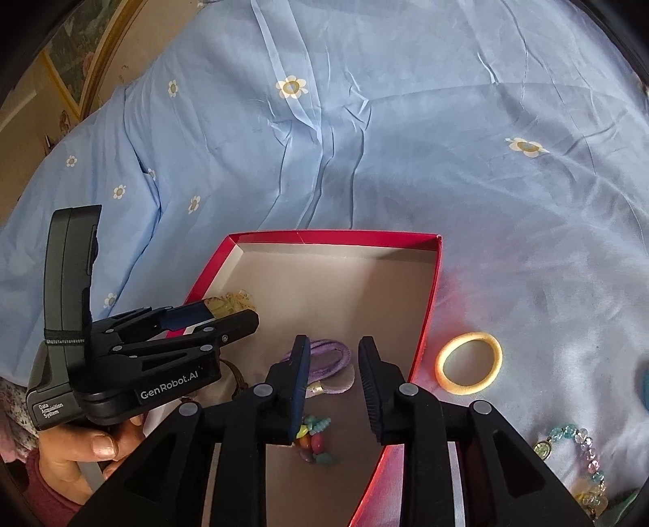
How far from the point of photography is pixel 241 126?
363mm

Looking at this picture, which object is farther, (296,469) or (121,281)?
(121,281)

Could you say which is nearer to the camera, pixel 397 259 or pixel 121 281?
pixel 397 259

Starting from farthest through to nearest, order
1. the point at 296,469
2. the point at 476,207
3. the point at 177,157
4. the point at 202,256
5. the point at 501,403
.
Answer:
the point at 177,157 → the point at 202,256 → the point at 476,207 → the point at 296,469 → the point at 501,403

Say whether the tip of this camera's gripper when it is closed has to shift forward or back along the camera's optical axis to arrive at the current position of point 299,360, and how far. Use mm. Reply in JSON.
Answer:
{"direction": "back", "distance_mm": 32}

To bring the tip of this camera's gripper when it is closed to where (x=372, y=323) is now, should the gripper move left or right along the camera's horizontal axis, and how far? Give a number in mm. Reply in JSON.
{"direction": "right", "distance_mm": 26}

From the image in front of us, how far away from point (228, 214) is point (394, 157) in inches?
10.75

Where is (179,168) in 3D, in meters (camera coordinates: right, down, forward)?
(-0.370, -0.269, 0.488)

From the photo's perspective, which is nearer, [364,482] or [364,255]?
[364,482]

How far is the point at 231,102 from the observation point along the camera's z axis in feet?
1.110

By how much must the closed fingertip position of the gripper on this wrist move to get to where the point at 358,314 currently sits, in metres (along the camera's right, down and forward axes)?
(0.018, -0.012, 0.034)

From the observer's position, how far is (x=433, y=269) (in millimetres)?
155

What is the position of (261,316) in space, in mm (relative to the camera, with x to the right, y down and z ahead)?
(-56, 32, 199)

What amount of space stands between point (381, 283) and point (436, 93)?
0.894 feet

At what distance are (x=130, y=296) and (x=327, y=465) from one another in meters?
0.548

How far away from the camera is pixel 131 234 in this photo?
1.715 feet

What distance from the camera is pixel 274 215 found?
316 mm

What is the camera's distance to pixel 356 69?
0.861 ft

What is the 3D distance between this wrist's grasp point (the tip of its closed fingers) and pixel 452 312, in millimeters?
76

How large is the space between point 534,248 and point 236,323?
0.208 m

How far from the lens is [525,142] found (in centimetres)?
17.3

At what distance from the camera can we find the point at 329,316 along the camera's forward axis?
17.3 centimetres

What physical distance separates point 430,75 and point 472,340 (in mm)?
327

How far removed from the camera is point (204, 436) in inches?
2.36

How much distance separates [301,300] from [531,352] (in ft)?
0.538

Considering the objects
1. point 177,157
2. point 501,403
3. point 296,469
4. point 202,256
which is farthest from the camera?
point 177,157

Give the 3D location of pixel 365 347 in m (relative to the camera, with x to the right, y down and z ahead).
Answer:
(0.016, 0.031, 0.108)
